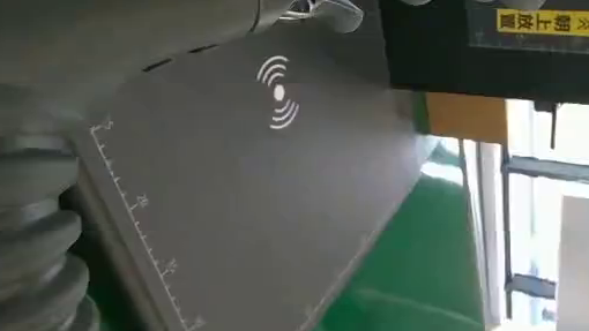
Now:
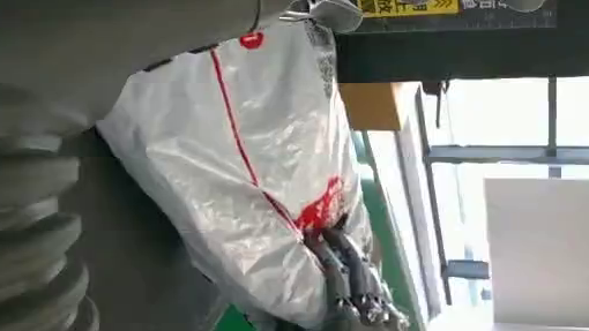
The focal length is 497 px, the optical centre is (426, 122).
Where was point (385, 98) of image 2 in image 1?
[495, 112]
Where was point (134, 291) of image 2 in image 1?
[259, 279]
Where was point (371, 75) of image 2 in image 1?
[498, 91]
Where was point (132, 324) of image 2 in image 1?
[254, 311]
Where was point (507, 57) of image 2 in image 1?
out of view
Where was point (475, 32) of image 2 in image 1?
out of view
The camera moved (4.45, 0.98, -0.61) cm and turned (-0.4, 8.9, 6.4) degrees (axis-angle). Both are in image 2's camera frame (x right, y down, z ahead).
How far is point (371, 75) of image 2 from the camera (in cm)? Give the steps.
Match in image 1: (498, 91)
Lens distortion: small
With the camera's turn undone = (498, 91) rotated by (0.4, -8.9, -6.4) degrees = (416, 84)
Disparity in x = 416 - 371 = 45 px
Pixels from centre = 416 - 426 = -10 px
Depth = (focal length * move right - pixels from centre * move ahead) / disparity = (497 * 4.45 - (-10) * (-0.61)) / 45 = (2211.65 - 6.1) / 45 = 2205.55 / 45 = 49.0 cm
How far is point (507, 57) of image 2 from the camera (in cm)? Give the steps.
Match in image 1: out of view, so can't triangulate
Depth ~ 44.5 cm
